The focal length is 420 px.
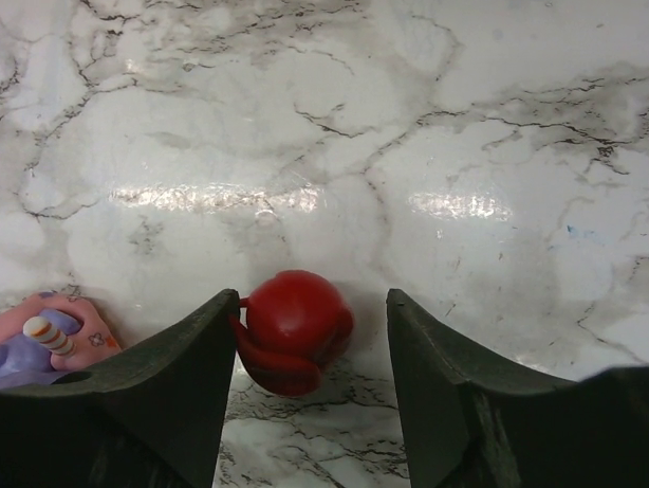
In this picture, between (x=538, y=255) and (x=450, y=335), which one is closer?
(x=450, y=335)

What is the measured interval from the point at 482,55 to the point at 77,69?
171 mm

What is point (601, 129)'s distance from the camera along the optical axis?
157 millimetres

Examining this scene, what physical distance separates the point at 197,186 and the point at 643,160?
0.575 feet

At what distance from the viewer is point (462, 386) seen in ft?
0.22

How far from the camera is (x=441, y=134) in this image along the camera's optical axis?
0.16m

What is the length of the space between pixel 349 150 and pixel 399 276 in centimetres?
5.4

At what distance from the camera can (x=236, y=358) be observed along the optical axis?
0.17m

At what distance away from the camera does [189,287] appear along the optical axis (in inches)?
6.75

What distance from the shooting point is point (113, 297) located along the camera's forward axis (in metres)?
0.17

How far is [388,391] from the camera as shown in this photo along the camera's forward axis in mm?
162

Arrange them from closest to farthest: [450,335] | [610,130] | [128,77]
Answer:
[450,335], [610,130], [128,77]

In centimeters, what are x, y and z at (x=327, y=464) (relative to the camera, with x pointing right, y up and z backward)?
(0.1, -8.7, -16.3)

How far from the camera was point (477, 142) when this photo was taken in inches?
6.36

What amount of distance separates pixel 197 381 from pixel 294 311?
39 millimetres

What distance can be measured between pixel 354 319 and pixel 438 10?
0.13m

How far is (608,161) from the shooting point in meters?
0.16

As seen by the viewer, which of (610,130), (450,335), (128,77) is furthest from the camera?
(128,77)

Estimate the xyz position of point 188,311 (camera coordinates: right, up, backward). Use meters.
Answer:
(-0.056, -0.028, -0.171)

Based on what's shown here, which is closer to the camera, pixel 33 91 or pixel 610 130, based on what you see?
pixel 610 130

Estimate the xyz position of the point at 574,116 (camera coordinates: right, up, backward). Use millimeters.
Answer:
(97, 49, -158)

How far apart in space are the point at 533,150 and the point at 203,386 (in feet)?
0.47
